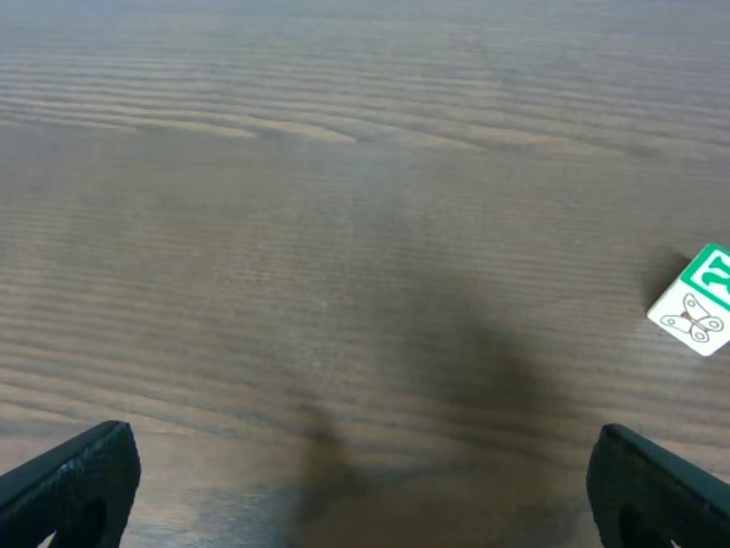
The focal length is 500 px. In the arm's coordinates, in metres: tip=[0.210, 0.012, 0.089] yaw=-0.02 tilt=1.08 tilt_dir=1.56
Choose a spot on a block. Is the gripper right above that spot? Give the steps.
Block: pixel (712, 302)
Going straight down, the gripper lands at: (359, 533)
Offset right in the image ≈ 0.140 m
Offset up in the image ≈ 0.079 m
Image right, in the arm's axes = (cos(yaw), sin(yaw)) = (cos(-0.02), sin(-0.02)) = (1.000, -0.020)
Image up, in the arm's axes = (-sin(yaw), cos(yaw)) = (0.020, 1.000)
Move = offset right * image right + offset up * image up = 0.140 * (1.000, -0.020) + 0.079 * (0.020, 1.000) = (0.142, 0.076) m
Goal = tip + move = (0.210, 0.012) + (0.142, 0.076) = (0.352, 0.088) m
Length of the move = sqrt(0.142^2 + 0.076^2) = 0.161 m
Lined up (within 0.02 m)? 0.161 >= 0.02, so no
